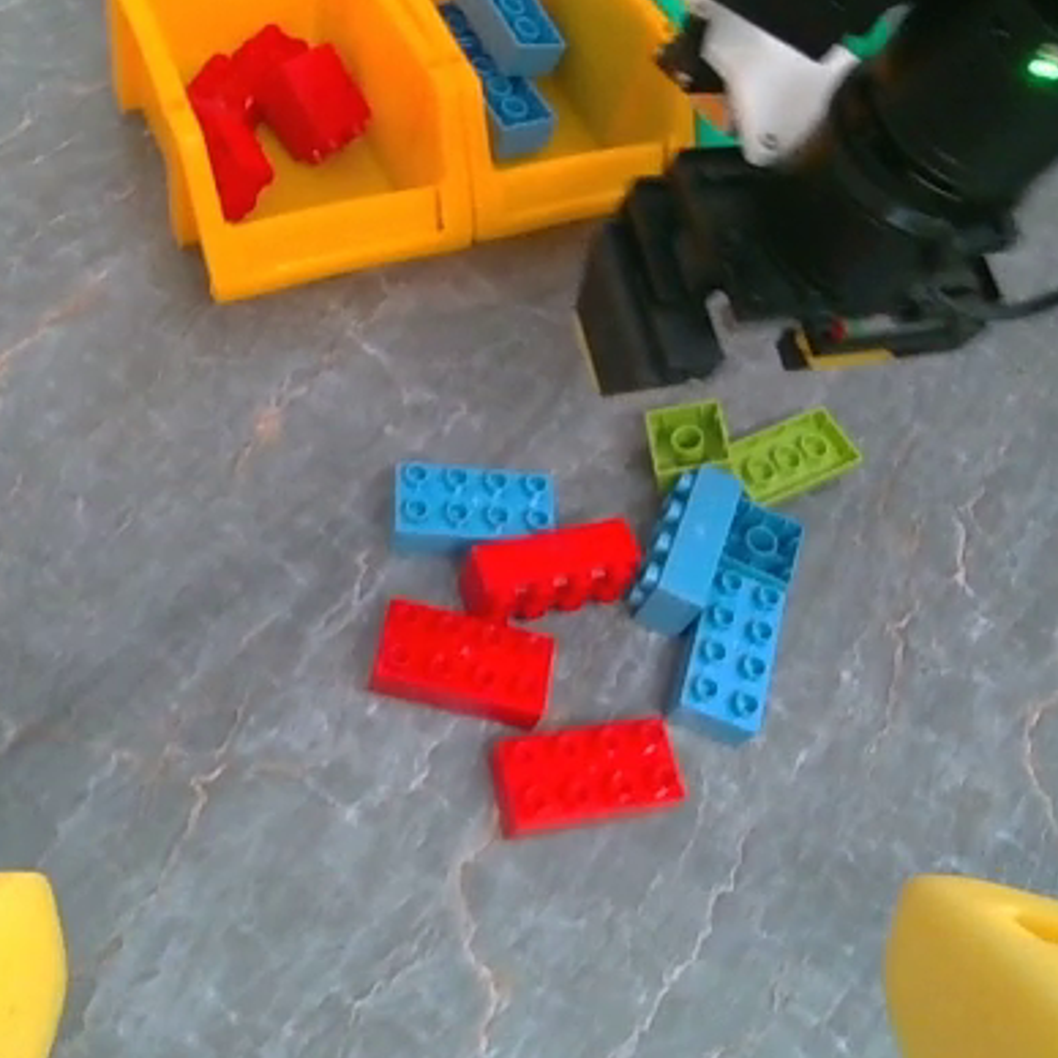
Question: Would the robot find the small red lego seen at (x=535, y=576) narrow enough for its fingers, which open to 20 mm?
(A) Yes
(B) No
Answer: B

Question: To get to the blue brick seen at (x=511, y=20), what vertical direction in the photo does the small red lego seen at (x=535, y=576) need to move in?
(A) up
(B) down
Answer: A

